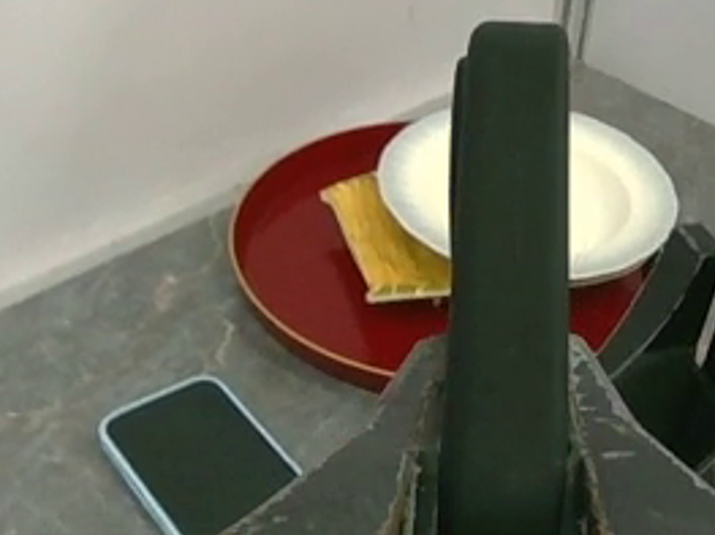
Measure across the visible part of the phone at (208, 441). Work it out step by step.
Real size ≈ 7.6 cm
Opposite edges: (137, 494), (249, 413)
Size in pixels = √((249 − 137)² + (494 − 413)²) = 138 px
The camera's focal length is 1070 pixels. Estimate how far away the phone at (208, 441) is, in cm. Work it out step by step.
Distance from the camera = focal length × real size ÷ size in pixels = 1070 × 7.6 ÷ 138 = 58.9 cm
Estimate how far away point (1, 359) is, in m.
0.637
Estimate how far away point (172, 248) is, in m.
0.743
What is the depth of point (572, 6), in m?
1.064
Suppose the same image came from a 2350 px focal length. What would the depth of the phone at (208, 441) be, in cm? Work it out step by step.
Distance from the camera = focal length × real size ÷ size in pixels = 2350 × 7.6 ÷ 138 = 129.4 cm
